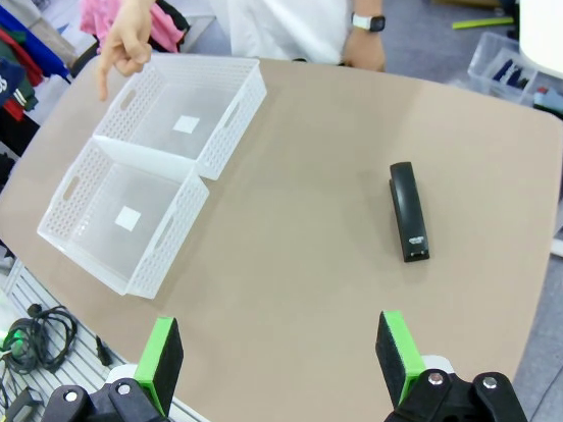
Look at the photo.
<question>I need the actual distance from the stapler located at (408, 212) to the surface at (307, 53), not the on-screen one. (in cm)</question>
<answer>45.6 cm</answer>
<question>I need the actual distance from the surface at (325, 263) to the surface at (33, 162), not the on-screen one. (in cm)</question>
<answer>83.6 cm</answer>
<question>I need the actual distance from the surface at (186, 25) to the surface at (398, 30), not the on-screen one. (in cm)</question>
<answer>148.1 cm</answer>
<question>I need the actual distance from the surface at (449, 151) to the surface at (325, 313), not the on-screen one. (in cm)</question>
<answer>28.4 cm</answer>
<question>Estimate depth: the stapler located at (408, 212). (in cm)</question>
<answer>42.3 cm</answer>
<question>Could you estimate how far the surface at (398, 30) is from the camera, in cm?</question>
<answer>187.5 cm</answer>
